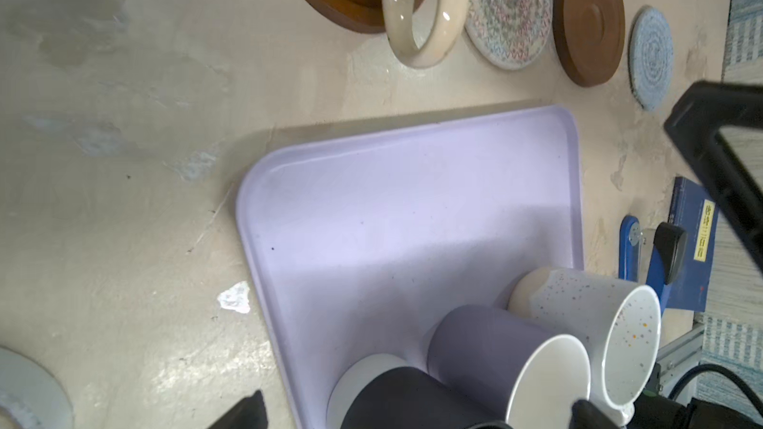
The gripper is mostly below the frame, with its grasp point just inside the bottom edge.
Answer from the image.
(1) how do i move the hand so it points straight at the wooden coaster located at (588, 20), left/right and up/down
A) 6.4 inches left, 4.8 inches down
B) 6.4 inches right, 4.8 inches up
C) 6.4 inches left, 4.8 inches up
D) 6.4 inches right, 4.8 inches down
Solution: B) 6.4 inches right, 4.8 inches up
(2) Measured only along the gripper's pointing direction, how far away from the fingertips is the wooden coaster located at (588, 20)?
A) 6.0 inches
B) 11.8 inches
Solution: B) 11.8 inches
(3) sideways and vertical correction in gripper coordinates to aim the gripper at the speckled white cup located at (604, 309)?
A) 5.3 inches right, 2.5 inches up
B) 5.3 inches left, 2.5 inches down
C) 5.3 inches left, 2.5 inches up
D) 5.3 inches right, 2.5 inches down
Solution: D) 5.3 inches right, 2.5 inches down
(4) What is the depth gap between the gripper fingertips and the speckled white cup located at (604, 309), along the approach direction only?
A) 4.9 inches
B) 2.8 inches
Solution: A) 4.9 inches
